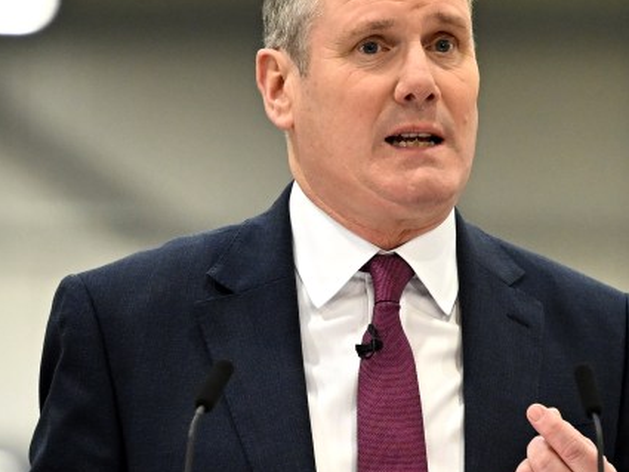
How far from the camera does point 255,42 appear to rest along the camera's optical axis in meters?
17.9

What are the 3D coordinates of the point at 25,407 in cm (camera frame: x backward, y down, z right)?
(-1765, 73, -122)

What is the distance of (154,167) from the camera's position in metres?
17.9

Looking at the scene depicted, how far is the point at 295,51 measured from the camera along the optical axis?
557 centimetres

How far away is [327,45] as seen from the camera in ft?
17.6

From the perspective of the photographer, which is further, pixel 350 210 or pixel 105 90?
pixel 105 90

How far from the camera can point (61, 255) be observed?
57.8 feet

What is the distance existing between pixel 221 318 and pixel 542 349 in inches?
16.3

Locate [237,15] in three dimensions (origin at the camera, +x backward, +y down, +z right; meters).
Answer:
(-17.93, -0.95, -0.33)

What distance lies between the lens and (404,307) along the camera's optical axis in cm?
536

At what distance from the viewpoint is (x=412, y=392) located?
5.13 metres

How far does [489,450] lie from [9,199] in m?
12.8

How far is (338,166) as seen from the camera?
5367mm

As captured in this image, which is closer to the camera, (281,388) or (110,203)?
(281,388)

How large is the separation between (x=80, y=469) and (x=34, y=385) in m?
12.2

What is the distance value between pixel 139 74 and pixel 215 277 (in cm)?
1270

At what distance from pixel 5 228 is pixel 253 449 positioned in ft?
42.1

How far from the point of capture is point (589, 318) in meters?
5.47

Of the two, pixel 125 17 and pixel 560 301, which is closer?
pixel 560 301

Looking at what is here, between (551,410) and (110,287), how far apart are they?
119 centimetres

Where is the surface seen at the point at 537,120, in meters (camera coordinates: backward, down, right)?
(-18.03, -0.50, 0.97)
